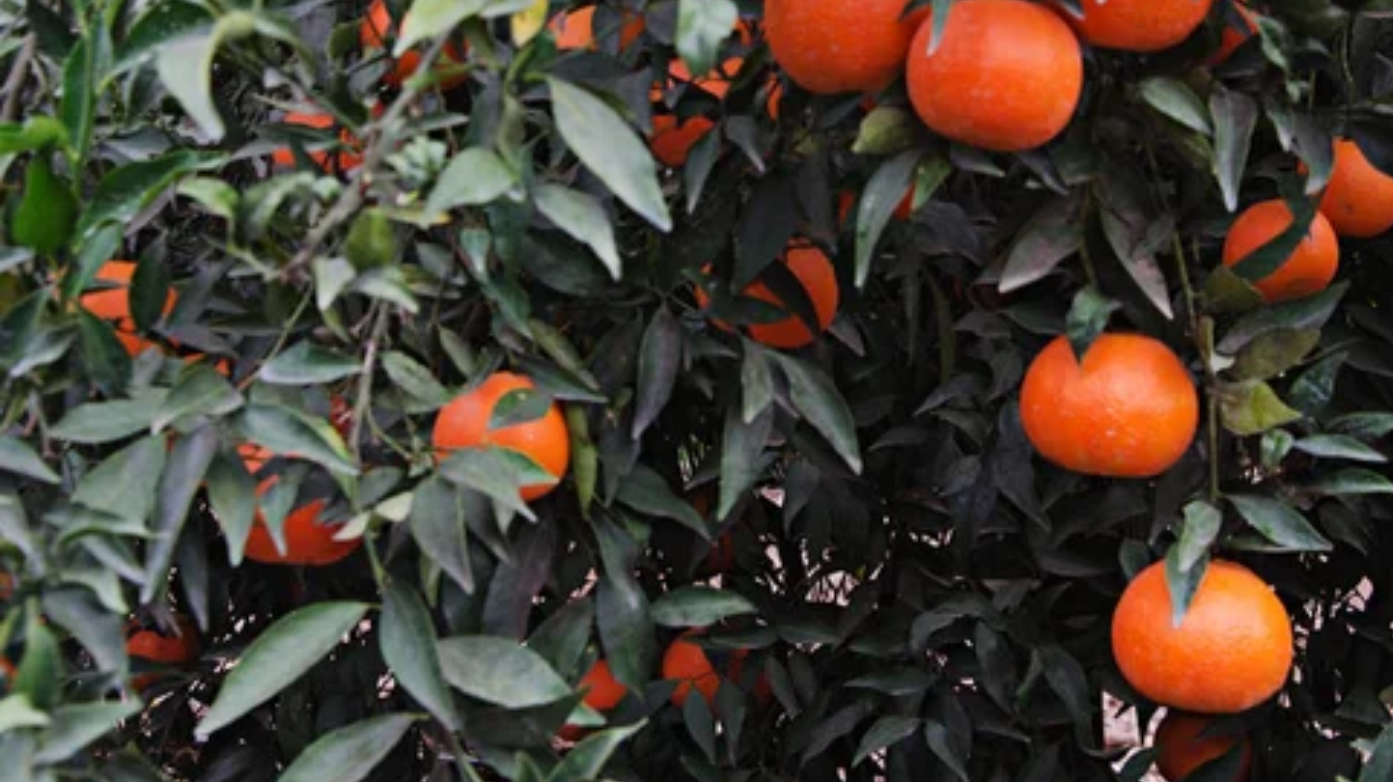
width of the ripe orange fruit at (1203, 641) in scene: 0.069 m
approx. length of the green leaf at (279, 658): 0.069 m
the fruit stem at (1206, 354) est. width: 0.004 m
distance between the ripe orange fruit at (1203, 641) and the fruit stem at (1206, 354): 0.109 m
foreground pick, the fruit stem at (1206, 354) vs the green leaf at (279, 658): the green leaf
